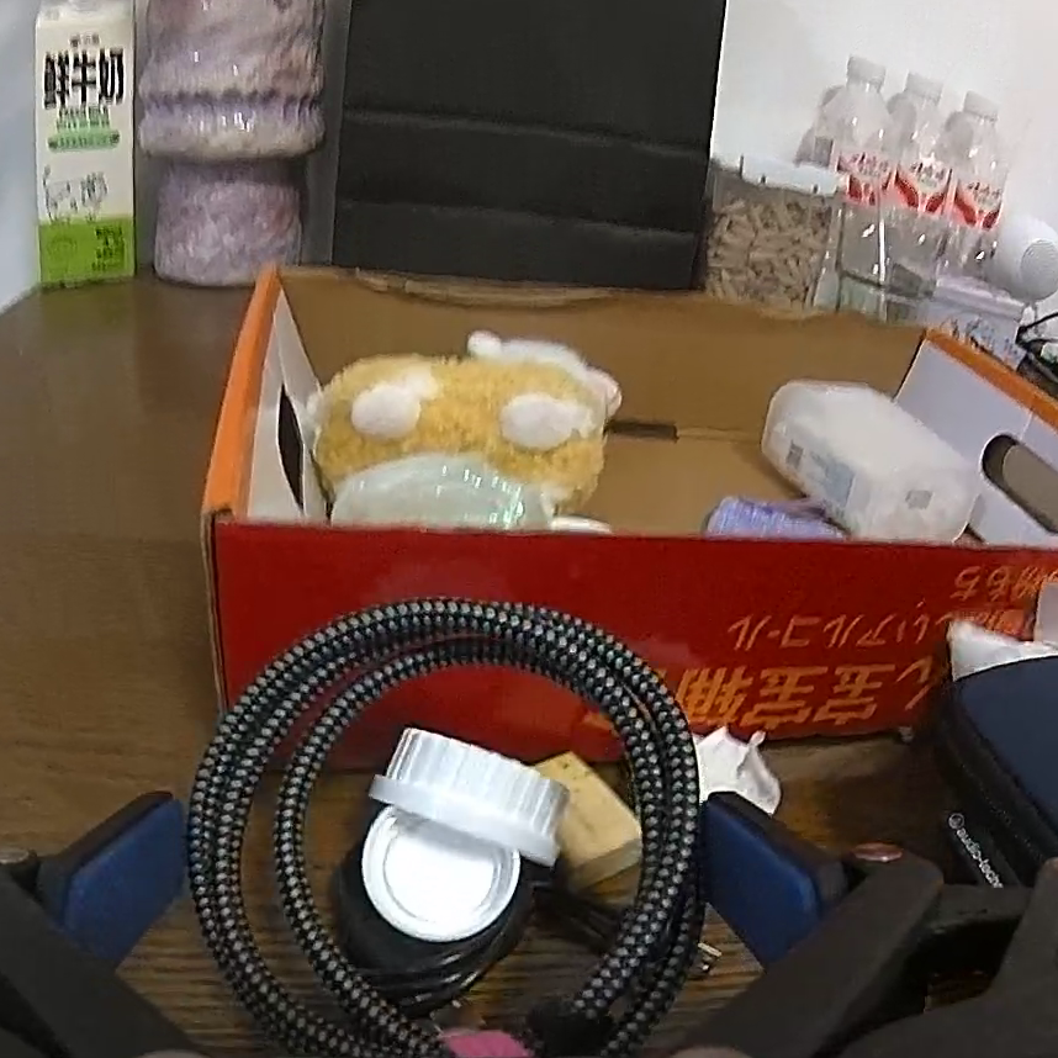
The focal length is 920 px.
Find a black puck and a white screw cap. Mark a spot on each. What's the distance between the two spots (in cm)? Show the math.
Black puck: pixel (370, 936), depth ≈ 16.6 cm
White screw cap: pixel (467, 799), depth ≈ 17.3 cm
Difference in the image plane ≈ 3.2 cm
Depth difference = 17.3 − 16.6 = 0.7 cm
Total distance = √(difference in the image plane² + depth difference²) = √(3.2² + 0.7²) = 3.3 cm
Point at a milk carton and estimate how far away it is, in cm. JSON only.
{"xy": [85, 149], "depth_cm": 57.0}
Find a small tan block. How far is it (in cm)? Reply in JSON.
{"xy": [594, 821], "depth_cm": 20.2}
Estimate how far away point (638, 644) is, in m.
0.208
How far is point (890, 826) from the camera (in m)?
0.220
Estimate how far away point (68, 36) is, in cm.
52.3
